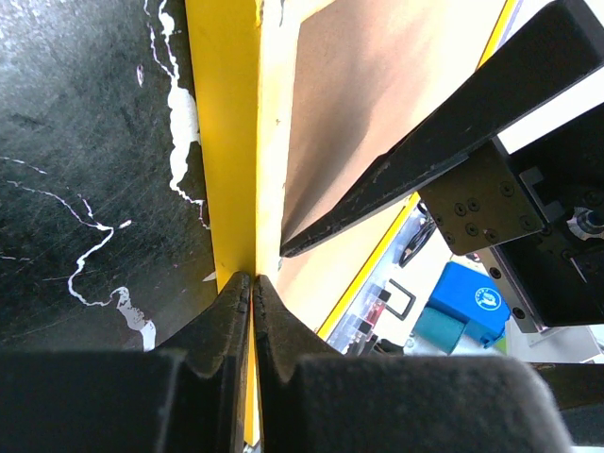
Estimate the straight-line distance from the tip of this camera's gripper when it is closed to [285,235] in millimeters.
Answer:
40

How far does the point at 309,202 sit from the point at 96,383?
163 mm

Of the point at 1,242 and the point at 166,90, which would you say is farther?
the point at 166,90

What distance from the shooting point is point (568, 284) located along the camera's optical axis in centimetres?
17.9

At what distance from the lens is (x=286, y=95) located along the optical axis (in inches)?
3.91

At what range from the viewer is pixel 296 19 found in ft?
0.29

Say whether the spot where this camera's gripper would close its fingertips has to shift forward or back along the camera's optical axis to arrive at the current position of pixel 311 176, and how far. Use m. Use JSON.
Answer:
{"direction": "forward", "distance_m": 0.030}

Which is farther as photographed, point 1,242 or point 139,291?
point 139,291

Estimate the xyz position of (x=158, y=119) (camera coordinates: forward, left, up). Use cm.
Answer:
(9.2, 3.4, 2.5)

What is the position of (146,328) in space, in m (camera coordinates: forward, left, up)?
(0.131, 0.052, -0.034)

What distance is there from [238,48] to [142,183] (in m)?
0.04

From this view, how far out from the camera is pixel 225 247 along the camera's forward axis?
0.452 ft

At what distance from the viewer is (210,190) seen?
0.12 metres

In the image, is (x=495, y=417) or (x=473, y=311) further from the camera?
(x=473, y=311)

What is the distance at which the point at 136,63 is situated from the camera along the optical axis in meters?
0.08

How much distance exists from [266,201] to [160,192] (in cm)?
3.0

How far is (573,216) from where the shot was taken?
16.5 cm

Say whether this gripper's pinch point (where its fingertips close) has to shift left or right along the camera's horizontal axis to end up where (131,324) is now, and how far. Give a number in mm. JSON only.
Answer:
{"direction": "left", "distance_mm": 34}

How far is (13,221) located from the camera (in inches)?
2.78

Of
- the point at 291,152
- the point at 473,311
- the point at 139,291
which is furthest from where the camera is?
the point at 473,311

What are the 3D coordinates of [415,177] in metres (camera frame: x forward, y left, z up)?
(0.152, -0.040, 0.017)

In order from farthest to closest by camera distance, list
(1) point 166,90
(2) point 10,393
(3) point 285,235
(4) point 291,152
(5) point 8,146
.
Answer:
(3) point 285,235 > (4) point 291,152 > (1) point 166,90 > (5) point 8,146 > (2) point 10,393

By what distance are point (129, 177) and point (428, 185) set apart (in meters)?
0.14

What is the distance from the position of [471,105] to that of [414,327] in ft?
9.46

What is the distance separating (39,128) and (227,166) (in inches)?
1.97

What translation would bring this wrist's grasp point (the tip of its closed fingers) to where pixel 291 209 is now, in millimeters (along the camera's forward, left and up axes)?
(27, -14, 26)

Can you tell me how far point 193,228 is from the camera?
129 millimetres
